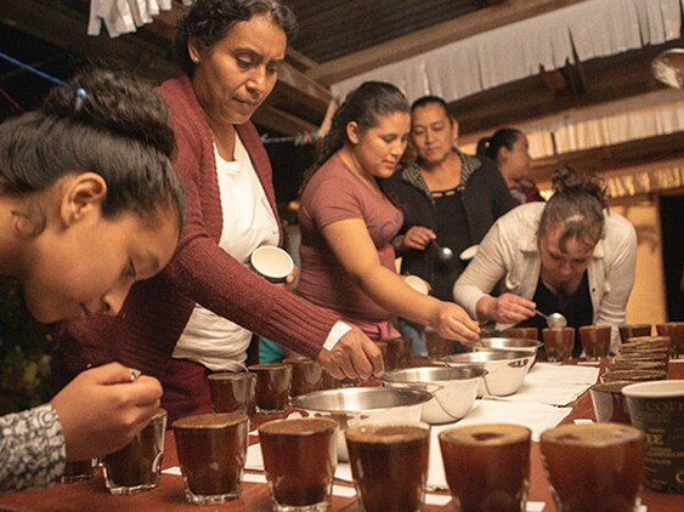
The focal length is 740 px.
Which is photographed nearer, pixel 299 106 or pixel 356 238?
pixel 356 238

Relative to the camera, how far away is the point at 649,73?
546cm

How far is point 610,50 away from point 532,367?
2.18 meters

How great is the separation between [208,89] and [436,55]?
256 cm

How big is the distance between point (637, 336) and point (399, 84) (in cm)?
233

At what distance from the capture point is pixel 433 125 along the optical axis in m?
3.48

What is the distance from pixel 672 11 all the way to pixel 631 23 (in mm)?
203

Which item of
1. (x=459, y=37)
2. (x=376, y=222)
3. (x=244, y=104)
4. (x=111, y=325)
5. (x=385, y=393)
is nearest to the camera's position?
(x=385, y=393)

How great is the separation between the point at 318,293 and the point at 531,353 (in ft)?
2.69

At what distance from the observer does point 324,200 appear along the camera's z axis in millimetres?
2408

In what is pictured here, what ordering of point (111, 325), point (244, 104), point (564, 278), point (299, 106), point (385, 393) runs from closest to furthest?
point (385, 393) < point (111, 325) < point (244, 104) < point (564, 278) < point (299, 106)

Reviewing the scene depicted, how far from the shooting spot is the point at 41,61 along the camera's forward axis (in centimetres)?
396

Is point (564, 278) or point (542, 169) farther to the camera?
point (542, 169)

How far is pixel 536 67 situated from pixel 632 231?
1263 millimetres

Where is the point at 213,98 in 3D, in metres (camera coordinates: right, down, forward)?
(-0.34, -0.42, 1.96)

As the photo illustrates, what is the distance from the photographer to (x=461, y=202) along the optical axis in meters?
3.56

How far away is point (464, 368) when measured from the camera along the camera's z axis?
154 cm

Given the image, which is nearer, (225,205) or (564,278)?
(225,205)

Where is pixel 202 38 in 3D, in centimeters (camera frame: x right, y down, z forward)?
(-37, -58, 195)

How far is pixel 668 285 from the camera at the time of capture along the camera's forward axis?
1072 cm

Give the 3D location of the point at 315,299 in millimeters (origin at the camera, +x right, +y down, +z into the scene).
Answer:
(-91, 146, 2508)

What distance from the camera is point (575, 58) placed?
4.07 m

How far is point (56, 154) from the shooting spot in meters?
1.12
